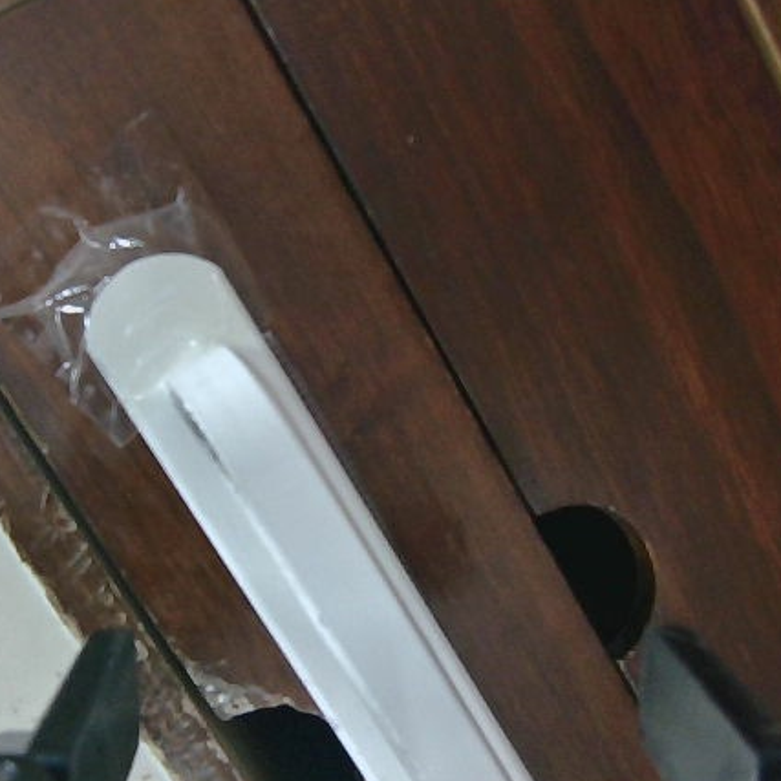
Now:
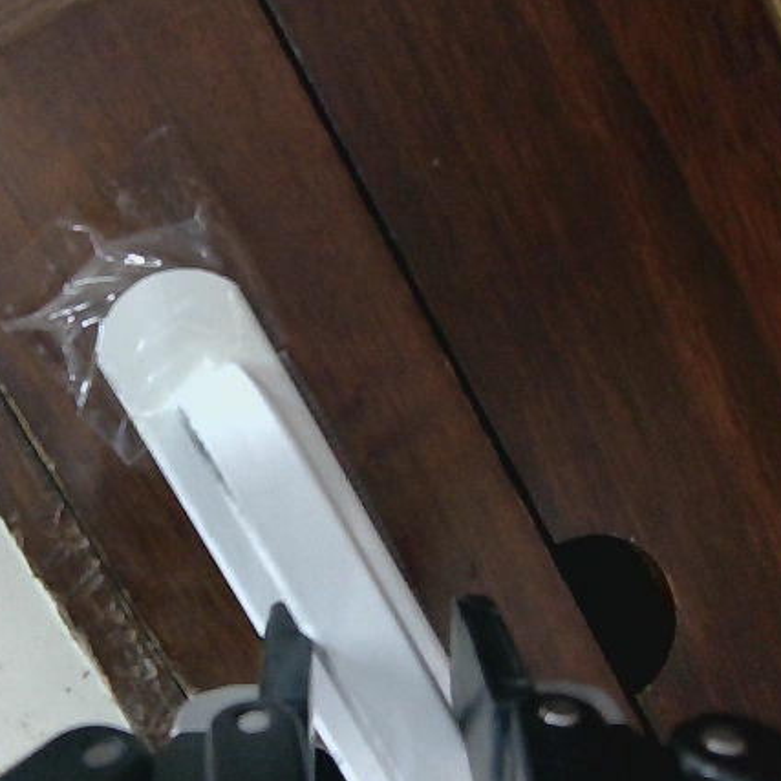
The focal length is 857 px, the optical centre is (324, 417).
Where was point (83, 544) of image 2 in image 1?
[70, 527]
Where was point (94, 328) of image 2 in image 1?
[82, 313]
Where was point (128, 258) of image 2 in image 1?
[114, 243]
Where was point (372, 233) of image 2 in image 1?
[350, 212]
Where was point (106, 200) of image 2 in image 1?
[90, 186]
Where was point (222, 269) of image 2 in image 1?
[204, 253]
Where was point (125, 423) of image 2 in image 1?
[115, 407]
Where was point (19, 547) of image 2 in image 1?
[6, 533]
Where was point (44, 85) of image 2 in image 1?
[20, 69]
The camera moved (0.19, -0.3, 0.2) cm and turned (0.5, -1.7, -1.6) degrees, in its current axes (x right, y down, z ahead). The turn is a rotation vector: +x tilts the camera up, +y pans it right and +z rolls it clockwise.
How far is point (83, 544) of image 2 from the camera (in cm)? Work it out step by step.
Match in image 1: (70, 527)
Lens distortion: small
Without the rotation = (70, 527) rotated by (-0.5, 1.7, 1.6) degrees = (94, 527)
Disparity in y = 527 - 544 = -17 px
Pixels from centre = 527 - 417 = 110 px
Depth = (focal length * move down - pixels from centre * move ahead) / disparity = (857 * (-0.3) - 110 * 0.2) / (-17) = (-257.1 - 22) / (-17) = -279.1 / (-17) = 16.4 cm
